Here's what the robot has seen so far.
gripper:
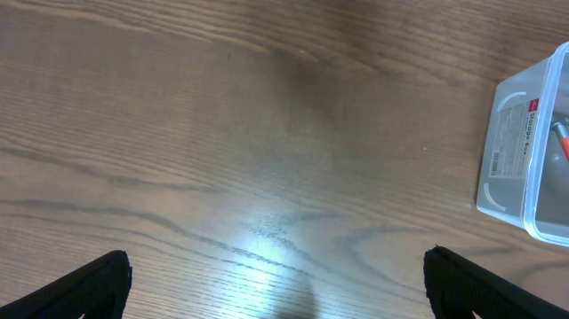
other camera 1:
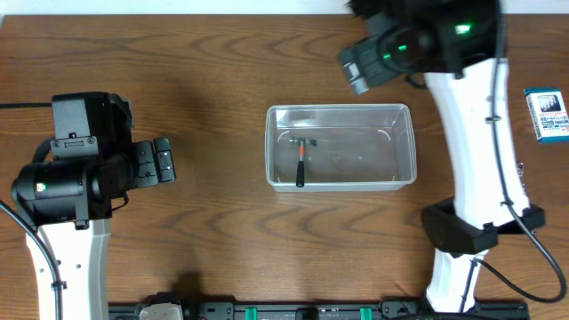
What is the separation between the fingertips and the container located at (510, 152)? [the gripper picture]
298 mm

